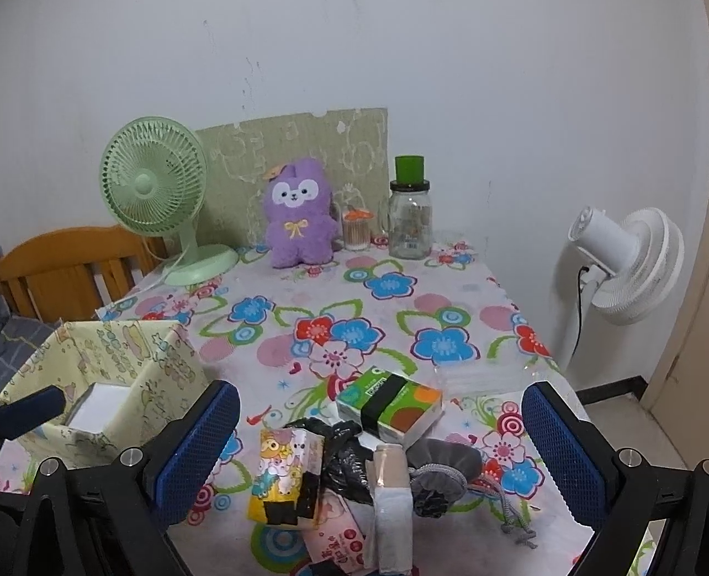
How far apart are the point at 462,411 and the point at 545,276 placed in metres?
0.65

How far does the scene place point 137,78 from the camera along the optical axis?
1.855 feet

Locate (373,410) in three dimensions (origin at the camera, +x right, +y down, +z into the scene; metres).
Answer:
(0.014, 0.094, 0.251)

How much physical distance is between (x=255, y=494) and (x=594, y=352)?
3.693ft

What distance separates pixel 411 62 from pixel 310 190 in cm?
34.0

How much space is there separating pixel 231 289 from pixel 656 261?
809 millimetres

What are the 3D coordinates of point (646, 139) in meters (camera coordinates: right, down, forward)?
(0.775, -0.404, 0.592)

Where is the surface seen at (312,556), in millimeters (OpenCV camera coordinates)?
(-32, 182, 177)

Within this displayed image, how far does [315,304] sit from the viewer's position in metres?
0.50

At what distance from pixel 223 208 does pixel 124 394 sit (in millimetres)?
508

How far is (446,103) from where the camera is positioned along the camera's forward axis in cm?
61.5

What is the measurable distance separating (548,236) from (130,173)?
2.978 ft

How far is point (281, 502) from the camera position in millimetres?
192

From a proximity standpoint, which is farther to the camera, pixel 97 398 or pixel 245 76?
pixel 245 76

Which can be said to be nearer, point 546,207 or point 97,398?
point 97,398

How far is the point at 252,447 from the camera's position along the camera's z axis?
10.91 inches

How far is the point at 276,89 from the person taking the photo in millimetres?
608

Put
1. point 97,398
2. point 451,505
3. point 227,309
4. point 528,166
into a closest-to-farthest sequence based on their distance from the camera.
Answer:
point 451,505 < point 97,398 < point 227,309 < point 528,166

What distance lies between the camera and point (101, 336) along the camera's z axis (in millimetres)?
304

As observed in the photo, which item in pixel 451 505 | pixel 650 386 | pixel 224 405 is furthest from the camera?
pixel 650 386

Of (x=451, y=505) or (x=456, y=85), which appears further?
(x=456, y=85)

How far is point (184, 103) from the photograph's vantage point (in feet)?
2.00

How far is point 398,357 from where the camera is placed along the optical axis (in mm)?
378
